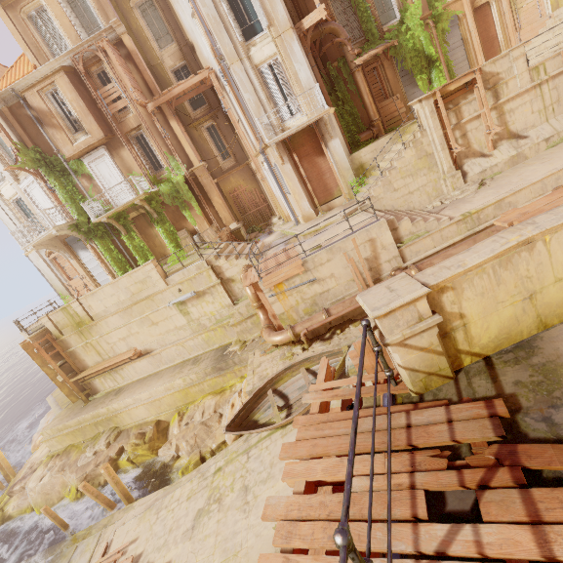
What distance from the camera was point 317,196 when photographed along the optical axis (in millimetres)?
16904

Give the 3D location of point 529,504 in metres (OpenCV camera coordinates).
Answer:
(1.70, 1.53, 2.17)

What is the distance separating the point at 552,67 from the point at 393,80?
23.5 feet

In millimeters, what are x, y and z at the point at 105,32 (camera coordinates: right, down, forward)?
(-9682, -13753, 16930)

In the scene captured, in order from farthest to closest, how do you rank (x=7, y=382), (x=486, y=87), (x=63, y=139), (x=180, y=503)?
(x=7, y=382) → (x=63, y=139) → (x=486, y=87) → (x=180, y=503)

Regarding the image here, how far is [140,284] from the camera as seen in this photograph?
1649 cm

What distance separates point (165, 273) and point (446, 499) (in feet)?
51.3

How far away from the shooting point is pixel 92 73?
1804 cm

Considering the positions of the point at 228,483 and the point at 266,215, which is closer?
the point at 228,483

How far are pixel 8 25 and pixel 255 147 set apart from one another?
14522 mm

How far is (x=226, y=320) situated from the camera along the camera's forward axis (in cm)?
1645

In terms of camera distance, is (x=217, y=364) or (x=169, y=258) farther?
(x=169, y=258)

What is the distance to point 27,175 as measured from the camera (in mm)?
19443

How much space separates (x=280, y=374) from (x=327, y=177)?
1047cm

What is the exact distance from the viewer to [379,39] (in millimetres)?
16491

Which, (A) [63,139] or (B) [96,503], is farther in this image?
(A) [63,139]

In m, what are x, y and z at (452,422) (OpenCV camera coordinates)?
(1.58, 1.31, 2.91)

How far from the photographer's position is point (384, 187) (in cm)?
1424

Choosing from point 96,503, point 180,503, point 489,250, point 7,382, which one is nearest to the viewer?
point 489,250

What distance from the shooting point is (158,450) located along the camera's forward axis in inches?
638

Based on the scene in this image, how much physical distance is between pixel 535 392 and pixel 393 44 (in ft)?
60.8

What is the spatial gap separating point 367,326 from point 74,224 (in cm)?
2203

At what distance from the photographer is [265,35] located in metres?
14.4
